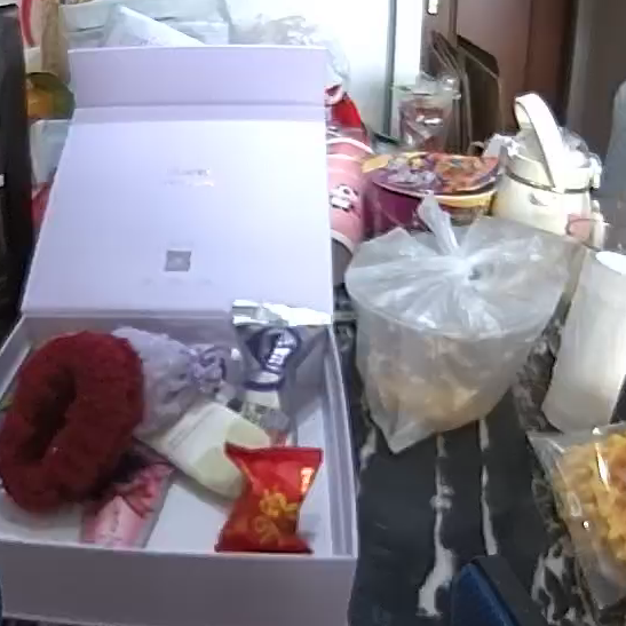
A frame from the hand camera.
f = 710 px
- Sweeping upward from the bottom border of the picture, would the fluffy dark red scrunchie be reached before the white roll?
= yes
- Rotate this picture by 180°. Which side is the fluffy dark red scrunchie on relative to the white roll, left or right?
= right
- A scanner reads this picture one horizontal line at a time, beginning with the bottom line. Which of the fluffy dark red scrunchie or the white roll does it reach first?
= the fluffy dark red scrunchie
- If the fluffy dark red scrunchie got shoved toward the white roll, would it move to the right from the camera's view?
= yes
